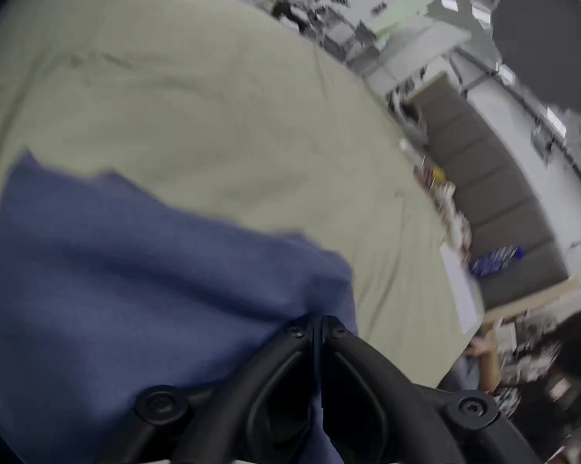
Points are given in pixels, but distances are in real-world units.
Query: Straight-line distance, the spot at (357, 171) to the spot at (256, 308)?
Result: 25.2 cm.
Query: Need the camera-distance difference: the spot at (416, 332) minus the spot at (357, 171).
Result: -8.0 cm.
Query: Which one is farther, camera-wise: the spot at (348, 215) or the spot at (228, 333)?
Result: The spot at (348, 215).
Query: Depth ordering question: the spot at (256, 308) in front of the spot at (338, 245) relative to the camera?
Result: Yes.
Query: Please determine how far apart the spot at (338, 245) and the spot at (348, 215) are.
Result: 4.8 cm.
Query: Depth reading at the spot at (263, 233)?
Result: 14.6 cm.
